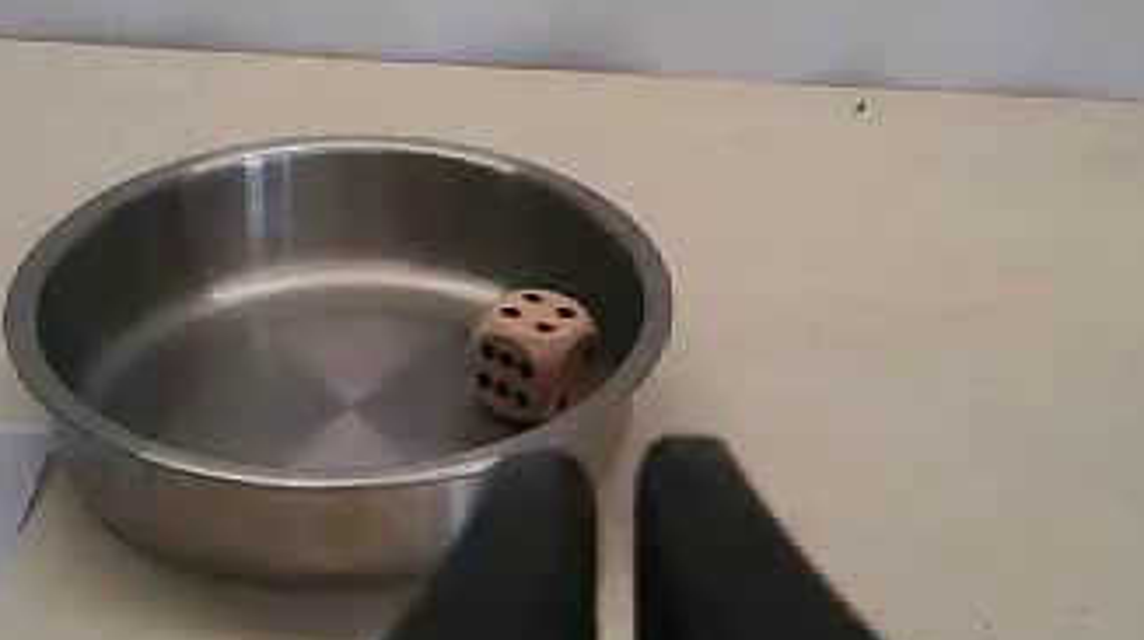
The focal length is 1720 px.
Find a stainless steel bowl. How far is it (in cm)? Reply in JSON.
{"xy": [243, 326], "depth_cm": 52.3}
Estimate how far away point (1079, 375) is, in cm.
52.7
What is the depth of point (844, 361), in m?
0.527
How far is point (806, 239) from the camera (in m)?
0.595
